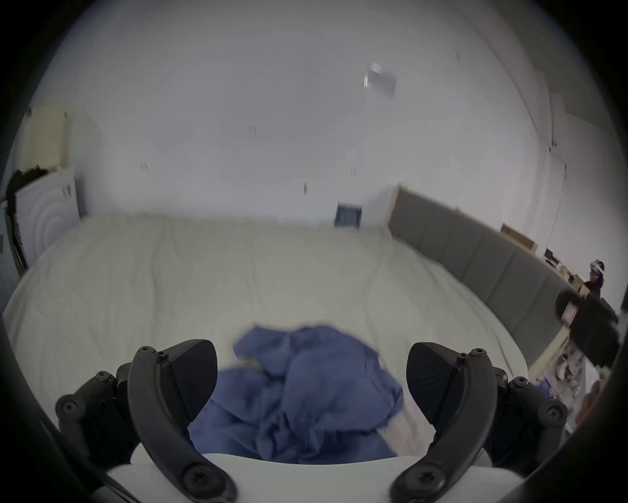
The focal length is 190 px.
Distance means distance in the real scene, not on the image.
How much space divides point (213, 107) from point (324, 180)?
0.759 meters

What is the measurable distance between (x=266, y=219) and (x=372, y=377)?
0.960 meters

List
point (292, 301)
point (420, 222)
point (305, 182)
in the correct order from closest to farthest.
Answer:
point (292, 301) → point (420, 222) → point (305, 182)

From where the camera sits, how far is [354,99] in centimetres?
83.0

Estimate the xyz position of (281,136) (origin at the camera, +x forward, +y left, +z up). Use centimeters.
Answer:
(86.1, 17.5, 61.5)

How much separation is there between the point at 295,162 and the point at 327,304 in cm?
79.9

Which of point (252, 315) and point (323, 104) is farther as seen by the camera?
point (323, 104)

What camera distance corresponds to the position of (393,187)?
1.169 meters

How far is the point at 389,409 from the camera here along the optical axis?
222 mm

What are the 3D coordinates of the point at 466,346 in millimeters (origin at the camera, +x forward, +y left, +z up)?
(380, -449, -278)

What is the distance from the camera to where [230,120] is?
2.442 feet

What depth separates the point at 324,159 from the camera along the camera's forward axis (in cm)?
98.0

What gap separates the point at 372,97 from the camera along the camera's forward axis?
0.837 meters

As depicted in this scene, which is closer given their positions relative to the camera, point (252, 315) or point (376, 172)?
point (252, 315)

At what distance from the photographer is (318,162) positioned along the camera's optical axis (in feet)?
3.210

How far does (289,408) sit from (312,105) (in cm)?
119.8

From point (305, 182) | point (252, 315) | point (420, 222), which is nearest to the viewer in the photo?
point (252, 315)

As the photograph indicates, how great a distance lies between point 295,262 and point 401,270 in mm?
427

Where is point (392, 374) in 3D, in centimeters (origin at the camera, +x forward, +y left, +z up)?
(31.7, -16.6, -25.9)

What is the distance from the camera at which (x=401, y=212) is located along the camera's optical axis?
3.456 feet

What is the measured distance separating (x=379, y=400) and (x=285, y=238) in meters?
0.692

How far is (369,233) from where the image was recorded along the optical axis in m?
1.075

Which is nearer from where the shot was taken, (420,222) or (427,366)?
(427,366)
